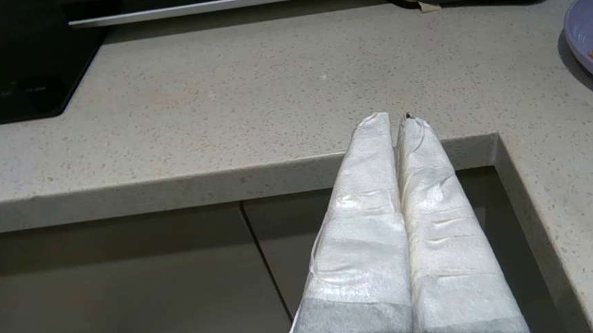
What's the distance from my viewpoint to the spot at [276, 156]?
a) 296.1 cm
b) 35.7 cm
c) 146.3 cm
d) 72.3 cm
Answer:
b
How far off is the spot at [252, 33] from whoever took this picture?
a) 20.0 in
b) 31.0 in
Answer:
a
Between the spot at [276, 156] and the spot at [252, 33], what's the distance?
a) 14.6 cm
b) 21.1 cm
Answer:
b
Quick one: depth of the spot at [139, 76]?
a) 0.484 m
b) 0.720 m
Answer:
a
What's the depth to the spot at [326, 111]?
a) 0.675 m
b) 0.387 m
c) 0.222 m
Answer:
b
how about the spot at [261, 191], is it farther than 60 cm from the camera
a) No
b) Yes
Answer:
a
